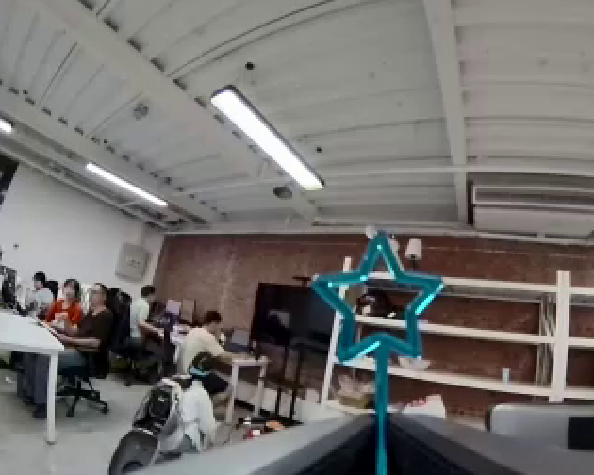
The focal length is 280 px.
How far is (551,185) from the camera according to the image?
71.61 inches

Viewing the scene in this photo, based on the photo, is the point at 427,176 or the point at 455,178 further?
the point at 427,176

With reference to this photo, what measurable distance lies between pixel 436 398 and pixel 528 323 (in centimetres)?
127.2

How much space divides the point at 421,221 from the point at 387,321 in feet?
4.943

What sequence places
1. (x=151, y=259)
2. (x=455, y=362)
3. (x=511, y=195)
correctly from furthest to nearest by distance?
(x=151, y=259)
(x=455, y=362)
(x=511, y=195)

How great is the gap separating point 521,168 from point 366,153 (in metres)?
1.378

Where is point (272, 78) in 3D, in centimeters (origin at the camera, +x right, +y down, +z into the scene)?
(-22.0, -118.5, 208.4)

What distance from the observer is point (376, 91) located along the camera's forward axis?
6.270 feet

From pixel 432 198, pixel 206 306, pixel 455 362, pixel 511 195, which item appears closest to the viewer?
pixel 511 195

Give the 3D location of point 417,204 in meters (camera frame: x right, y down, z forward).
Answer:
(1.426, -0.431, 3.229)

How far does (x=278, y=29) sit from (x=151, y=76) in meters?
1.122

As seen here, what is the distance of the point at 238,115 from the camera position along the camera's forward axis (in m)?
1.961

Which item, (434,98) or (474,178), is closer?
(434,98)

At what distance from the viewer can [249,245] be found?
466.4 centimetres

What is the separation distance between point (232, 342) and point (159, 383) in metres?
1.635

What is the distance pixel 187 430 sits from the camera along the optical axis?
1.901 meters

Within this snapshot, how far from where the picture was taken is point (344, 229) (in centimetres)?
373.9

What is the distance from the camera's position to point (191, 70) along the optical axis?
217.7 centimetres

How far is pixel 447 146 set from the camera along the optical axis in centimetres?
215.6

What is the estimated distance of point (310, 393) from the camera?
316.8cm

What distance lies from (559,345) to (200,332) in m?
3.506

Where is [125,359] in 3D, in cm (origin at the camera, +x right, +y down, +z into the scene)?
(-261.7, 167.3, 387.3)

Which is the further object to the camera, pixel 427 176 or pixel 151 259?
pixel 151 259
